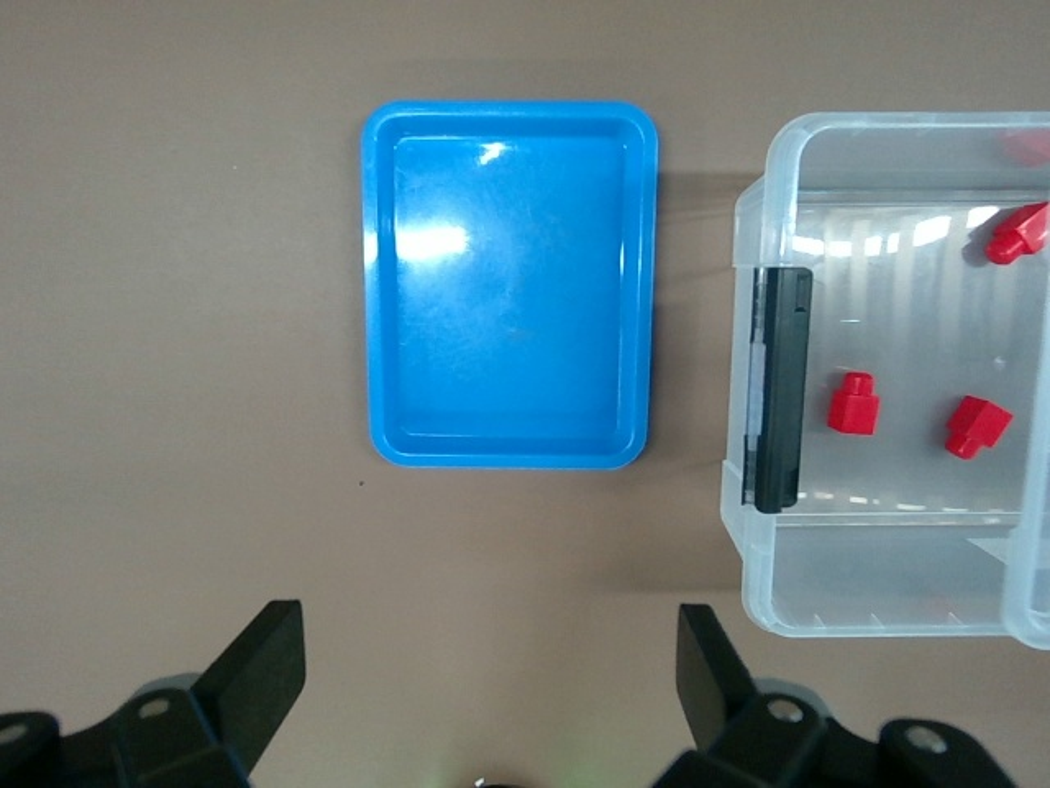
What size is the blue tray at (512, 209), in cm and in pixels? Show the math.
Actual span ≈ 33.1 cm
Edge pixels: (510, 102), (510, 467)
Span in pixels = 467 - 102 = 365 px
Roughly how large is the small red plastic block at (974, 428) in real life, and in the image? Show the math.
Actual span ≈ 5.7 cm
Edge pixels: (958, 455), (991, 402)
Span in pixels = √((991 - 958)² + (455 - 402)²) = 62 px
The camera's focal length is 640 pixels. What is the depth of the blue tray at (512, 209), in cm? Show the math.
Distance = focal length × actual span / span in pixels = 640 × 33.1 / 365 = 58.0 cm
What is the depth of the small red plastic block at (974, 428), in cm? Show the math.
Distance = focal length × actual span / span in pixels = 640 × 5.7 / 62 = 58.8 cm
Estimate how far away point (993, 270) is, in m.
0.602
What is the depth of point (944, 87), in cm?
57.7
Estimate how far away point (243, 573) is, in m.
0.662
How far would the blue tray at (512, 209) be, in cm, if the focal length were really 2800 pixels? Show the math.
Distance = focal length × actual span / span in pixels = 2800 × 33.1 / 365 = 253.9 cm
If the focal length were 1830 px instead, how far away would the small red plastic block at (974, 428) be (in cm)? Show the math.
Distance = focal length × actual span / span in pixels = 1830 × 5.7 / 62 = 168.2 cm
